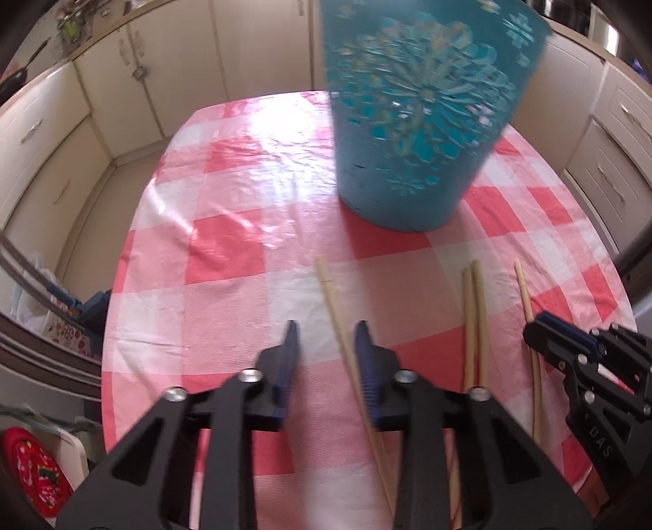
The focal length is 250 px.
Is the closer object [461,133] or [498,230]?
[461,133]

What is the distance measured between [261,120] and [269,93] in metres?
0.857

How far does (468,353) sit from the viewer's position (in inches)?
4.63

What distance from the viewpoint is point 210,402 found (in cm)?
6.8

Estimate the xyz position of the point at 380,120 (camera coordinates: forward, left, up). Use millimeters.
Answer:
(101, -26, 67)

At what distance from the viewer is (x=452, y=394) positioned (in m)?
0.071

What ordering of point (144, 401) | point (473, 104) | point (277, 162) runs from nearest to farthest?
point (473, 104) → point (144, 401) → point (277, 162)

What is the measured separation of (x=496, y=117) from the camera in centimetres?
8.1

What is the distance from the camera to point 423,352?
0.400 ft

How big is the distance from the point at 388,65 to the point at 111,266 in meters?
0.969

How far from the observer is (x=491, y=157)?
0.224 metres

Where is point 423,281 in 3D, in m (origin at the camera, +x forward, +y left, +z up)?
(0.145, -0.061, -0.010)

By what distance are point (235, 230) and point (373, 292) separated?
0.101 meters

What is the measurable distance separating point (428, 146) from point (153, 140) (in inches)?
52.51

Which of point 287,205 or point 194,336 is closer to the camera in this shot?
point 194,336

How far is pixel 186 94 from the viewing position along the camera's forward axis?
77.3 centimetres

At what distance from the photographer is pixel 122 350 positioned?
11.3cm

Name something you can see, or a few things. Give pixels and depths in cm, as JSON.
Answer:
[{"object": "teal cut-out basket", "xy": [408, 143], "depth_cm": 10.4}]
